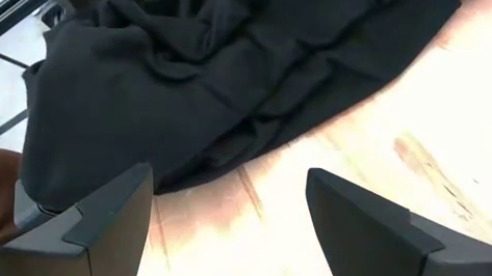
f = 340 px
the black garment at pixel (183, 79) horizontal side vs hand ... left
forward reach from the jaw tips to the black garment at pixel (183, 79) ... 0.121 metres
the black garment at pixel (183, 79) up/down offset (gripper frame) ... 0.005 metres up
